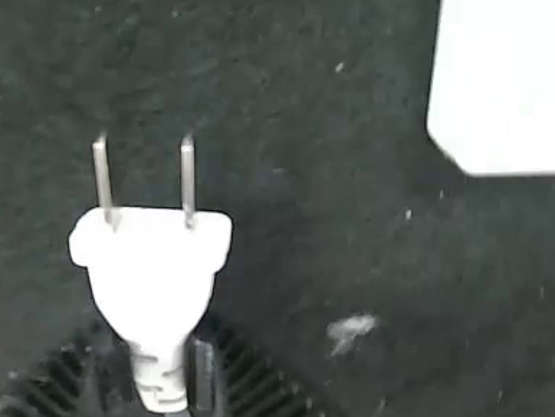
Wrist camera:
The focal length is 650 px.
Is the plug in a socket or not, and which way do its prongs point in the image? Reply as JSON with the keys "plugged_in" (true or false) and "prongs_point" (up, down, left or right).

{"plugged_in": false, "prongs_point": "up"}

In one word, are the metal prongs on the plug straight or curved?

Straight

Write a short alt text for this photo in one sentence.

A white two-pronged electrical plug stands out against a dark, speckled surface.

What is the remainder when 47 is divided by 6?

The remainder is 5.

From the point at (x=394, y=204), how far is the plug located at (x=150, y=262) (millimetres)?

53 mm.

Measure how far the point at (x=552, y=406) and the point at (x=6, y=68) are from each other. Report lengths in millimetres.

141 mm.

